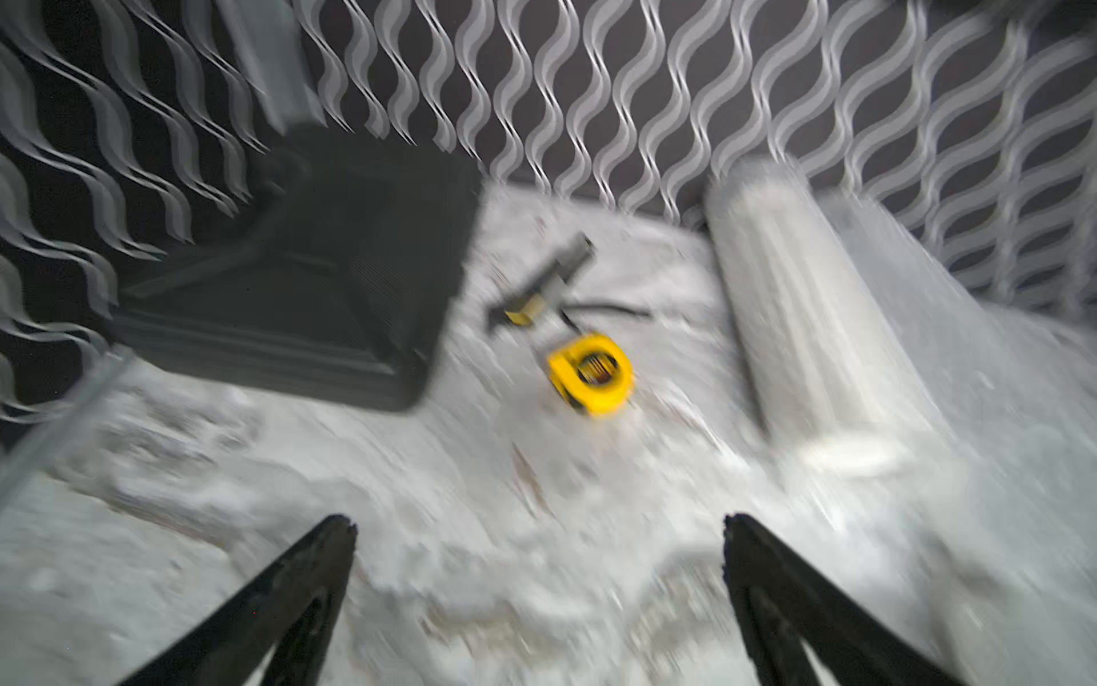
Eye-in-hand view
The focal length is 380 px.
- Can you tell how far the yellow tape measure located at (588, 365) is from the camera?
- The yellow tape measure located at (588, 365) sits 11.8 in from the camera.
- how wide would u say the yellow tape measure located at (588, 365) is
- A grasp on the yellow tape measure located at (588, 365) requires a jaw opening of about 2.3 in.
